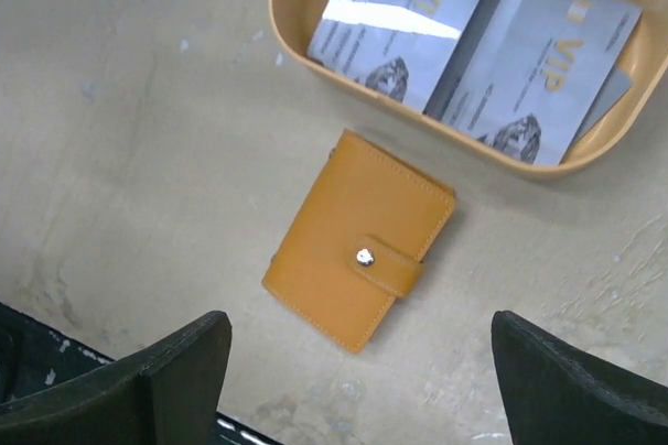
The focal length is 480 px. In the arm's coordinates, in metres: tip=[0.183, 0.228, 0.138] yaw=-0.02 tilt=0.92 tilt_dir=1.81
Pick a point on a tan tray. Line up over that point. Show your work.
Tan tray: pixel (653, 44)
Where the gripper would land: (434, 295)
Offset right in the picture: about 0.105 m
Offset up in the picture: about 0.118 m
Picture right, in the arm's axes = (cos(yaw), sin(yaw)) = (cos(-0.02), sin(-0.02)) = (1.000, -0.020)
Picture up, in the arm's axes = (-sin(yaw), cos(yaw)) = (0.020, 1.000)
Move = offset right * picture right + offset up * picture up = 0.105 * (1.000, -0.020) + 0.118 * (0.020, 1.000) = (0.107, 0.116) m
Goal = tip + move = (0.183, 0.228) + (0.107, 0.116) = (0.290, 0.344) m
Distance to move = sqrt(0.107^2 + 0.116^2) = 0.158 m
Lined up to begin with (within 0.02 m)? 0.158 >= 0.02, so no
